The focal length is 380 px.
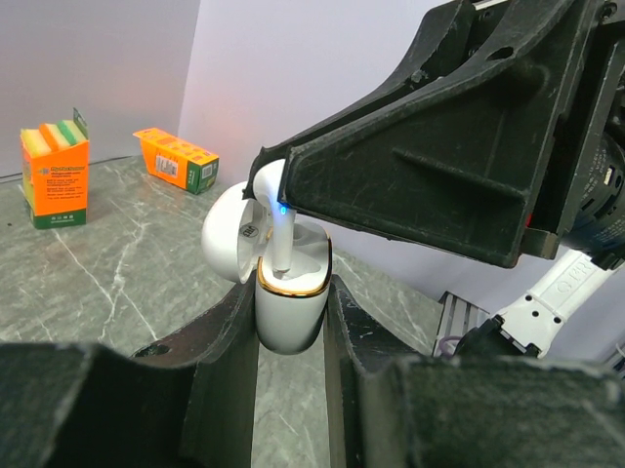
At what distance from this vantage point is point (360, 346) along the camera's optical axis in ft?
0.26

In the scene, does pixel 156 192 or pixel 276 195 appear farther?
pixel 156 192

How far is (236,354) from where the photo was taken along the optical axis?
0.09 m

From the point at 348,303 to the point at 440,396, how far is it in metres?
0.08

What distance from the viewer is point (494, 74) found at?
11.4 cm

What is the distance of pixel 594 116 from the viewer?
125 mm

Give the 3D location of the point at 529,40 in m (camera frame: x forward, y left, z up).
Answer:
(0.113, -0.066, 0.059)

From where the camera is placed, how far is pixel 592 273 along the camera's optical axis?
1.418ft

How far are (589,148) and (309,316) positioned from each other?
108 millimetres

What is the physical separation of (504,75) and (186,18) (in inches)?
32.40

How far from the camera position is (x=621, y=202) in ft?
0.58

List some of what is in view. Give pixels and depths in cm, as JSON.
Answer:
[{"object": "open white case", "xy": [290, 312], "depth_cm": 11.0}]

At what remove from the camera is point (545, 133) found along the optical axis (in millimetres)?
119

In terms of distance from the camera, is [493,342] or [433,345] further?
[433,345]

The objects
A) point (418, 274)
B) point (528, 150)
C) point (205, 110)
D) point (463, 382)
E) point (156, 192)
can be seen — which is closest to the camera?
point (463, 382)

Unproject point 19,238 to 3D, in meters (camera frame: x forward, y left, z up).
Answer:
(0.524, 0.405, -0.003)

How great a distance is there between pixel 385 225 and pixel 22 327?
1.539ft

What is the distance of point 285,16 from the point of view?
71.3 centimetres
